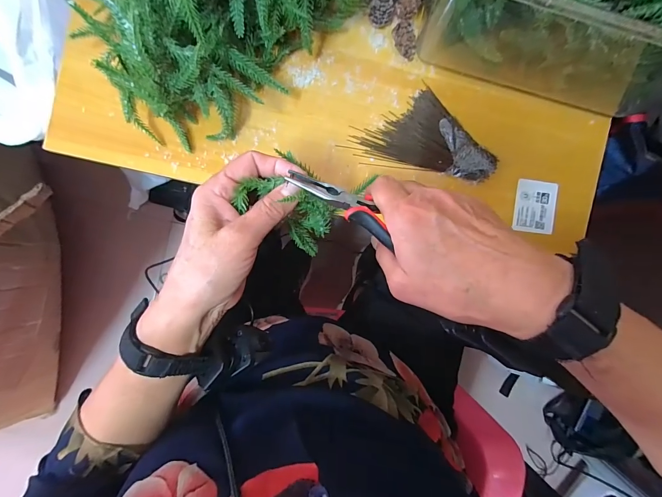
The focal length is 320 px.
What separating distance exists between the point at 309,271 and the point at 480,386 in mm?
601

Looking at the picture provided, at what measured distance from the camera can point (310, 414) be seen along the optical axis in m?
0.26

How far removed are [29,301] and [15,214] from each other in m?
0.23

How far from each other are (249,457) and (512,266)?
0.685ft

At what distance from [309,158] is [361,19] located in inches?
6.26

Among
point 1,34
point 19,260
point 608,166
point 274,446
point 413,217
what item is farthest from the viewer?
point 608,166

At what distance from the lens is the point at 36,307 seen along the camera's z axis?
0.55 m

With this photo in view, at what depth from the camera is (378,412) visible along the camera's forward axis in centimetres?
28.8

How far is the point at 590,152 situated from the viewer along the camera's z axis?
0.38 meters

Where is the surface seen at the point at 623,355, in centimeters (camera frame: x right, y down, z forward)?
(14.4, 5.2, 16.1)

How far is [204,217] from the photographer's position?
0.21 metres

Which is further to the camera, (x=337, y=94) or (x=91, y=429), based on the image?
(x=337, y=94)

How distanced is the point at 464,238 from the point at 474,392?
920 millimetres

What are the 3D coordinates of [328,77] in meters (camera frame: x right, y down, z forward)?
(-0.003, -0.185, 0.340)

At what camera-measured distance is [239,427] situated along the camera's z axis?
0.25m

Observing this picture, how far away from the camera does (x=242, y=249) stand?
0.20 metres

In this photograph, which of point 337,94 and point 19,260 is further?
point 19,260

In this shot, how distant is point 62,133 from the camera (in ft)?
1.04

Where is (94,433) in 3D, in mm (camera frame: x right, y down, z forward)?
(-180, 140, 239)

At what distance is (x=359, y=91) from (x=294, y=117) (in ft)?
0.25

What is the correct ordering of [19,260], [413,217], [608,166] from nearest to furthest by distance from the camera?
[413,217]
[19,260]
[608,166]

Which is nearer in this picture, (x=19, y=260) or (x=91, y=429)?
(x=91, y=429)

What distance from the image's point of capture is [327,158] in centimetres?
34.5
